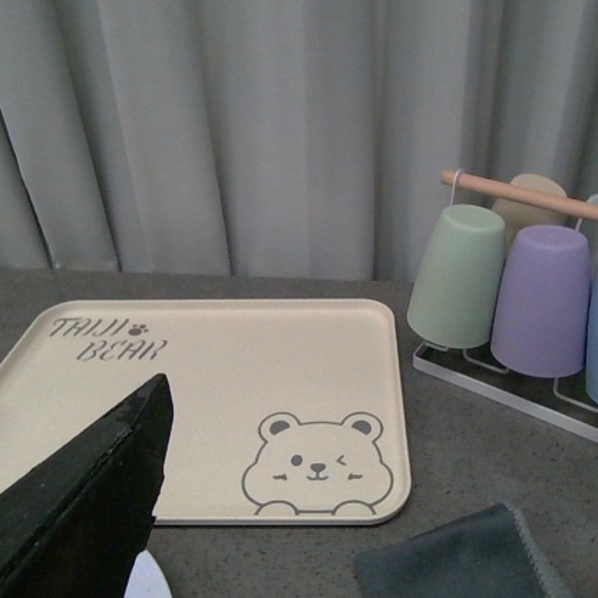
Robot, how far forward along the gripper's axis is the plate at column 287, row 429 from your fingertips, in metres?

0.266m forward.

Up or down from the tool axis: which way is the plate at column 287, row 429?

You'd move down.

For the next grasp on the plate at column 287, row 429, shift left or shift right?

From what I can see, left.

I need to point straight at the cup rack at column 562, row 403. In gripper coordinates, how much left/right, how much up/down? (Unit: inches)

You'd move 6.9in right and 11.0in down.

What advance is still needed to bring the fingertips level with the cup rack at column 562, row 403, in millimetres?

Still 285mm.

